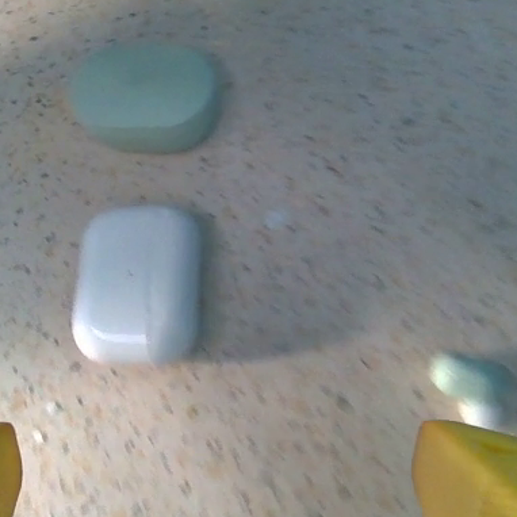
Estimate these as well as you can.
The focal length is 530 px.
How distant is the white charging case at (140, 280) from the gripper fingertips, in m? 0.098
